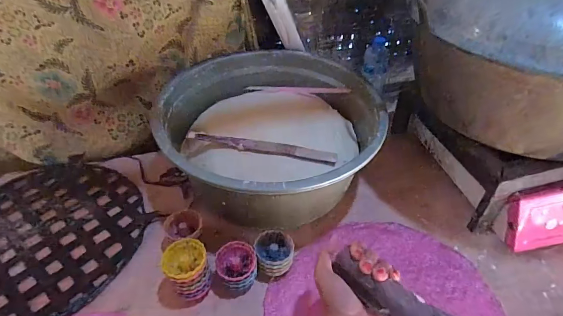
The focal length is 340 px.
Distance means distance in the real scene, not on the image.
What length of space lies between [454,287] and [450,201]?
17.3 centimetres

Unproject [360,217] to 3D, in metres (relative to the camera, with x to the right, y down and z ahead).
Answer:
(0.155, 0.117, 0.657)

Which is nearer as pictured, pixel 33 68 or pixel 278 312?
pixel 278 312

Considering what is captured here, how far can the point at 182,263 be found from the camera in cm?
48.5

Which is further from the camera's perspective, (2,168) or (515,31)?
(2,168)

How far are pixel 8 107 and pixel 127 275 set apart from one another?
0.42 m

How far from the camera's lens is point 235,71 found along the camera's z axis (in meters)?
0.75

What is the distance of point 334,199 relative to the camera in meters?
0.62

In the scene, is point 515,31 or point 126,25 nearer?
point 515,31

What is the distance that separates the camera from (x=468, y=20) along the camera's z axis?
463 millimetres

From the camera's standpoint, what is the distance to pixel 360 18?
0.91 meters

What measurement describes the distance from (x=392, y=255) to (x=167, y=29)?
0.60 metres

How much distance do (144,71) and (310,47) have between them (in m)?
0.44

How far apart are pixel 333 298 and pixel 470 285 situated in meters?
0.28

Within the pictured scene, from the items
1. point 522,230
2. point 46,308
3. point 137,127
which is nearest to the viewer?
point 46,308

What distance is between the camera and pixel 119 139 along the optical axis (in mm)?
763

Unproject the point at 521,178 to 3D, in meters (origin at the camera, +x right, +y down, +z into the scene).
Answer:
(0.381, 0.033, 0.533)

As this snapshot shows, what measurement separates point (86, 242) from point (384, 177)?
22.80 inches

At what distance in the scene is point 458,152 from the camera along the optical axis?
0.59 meters

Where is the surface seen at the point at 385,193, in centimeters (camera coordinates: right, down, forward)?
(21.1, 7.1, 68.3)

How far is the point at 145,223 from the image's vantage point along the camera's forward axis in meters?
0.61

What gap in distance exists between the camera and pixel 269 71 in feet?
2.51

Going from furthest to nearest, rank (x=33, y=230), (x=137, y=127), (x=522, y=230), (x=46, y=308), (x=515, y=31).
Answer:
1. (x=137, y=127)
2. (x=33, y=230)
3. (x=522, y=230)
4. (x=46, y=308)
5. (x=515, y=31)
